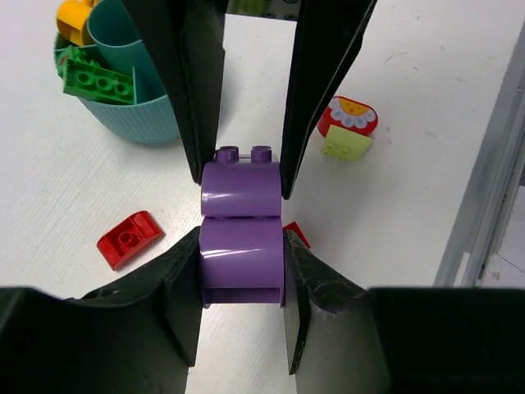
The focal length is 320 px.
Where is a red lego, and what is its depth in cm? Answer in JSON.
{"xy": [139, 230], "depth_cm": 32.7}
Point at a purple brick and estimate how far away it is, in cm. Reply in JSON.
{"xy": [241, 249], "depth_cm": 12.3}
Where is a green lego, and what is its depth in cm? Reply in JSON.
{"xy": [92, 82], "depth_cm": 28.5}
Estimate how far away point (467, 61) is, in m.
0.41
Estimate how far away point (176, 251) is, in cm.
11.1
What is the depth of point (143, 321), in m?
0.06
